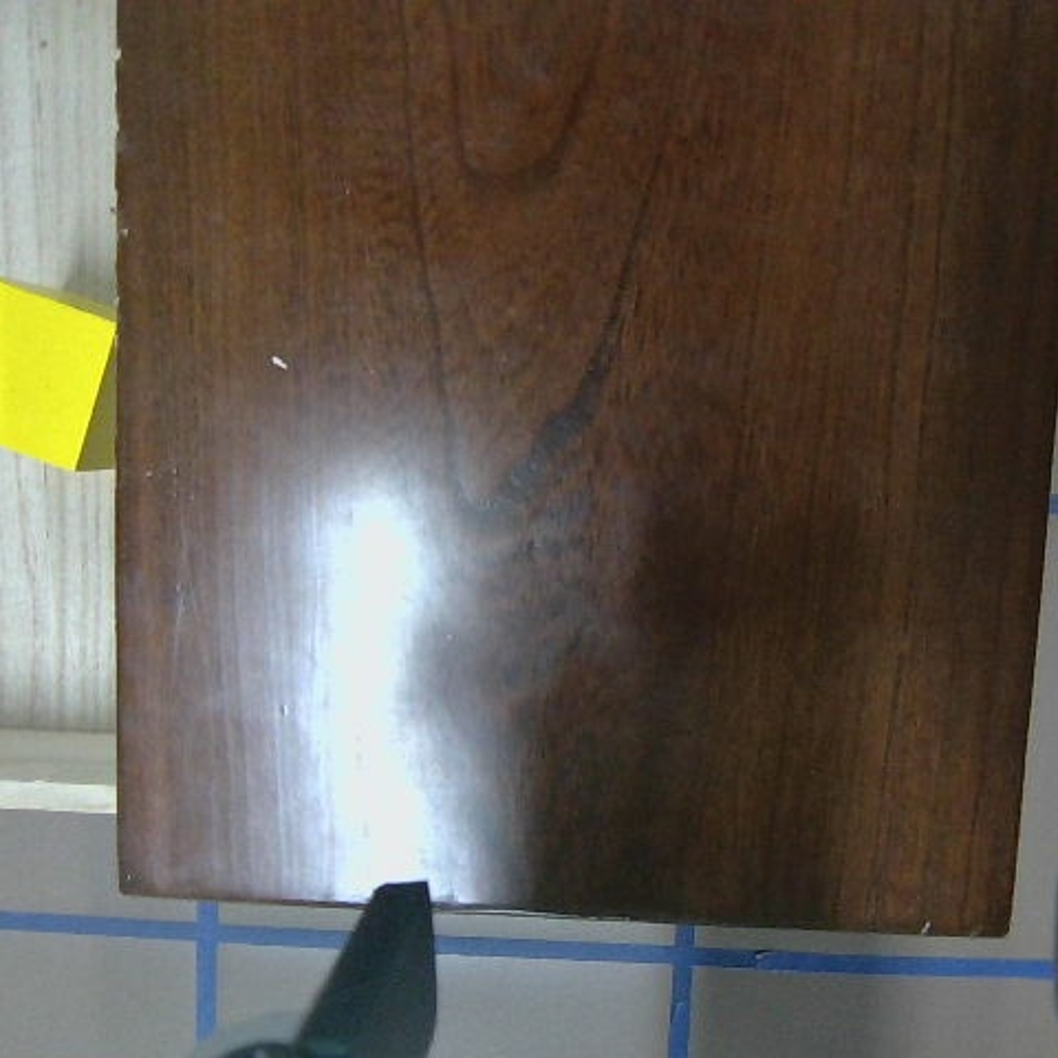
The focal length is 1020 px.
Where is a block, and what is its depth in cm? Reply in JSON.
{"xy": [34, 371], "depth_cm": 32.0}
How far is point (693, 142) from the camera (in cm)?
27.5
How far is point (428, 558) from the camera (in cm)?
28.6
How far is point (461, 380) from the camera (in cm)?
28.1
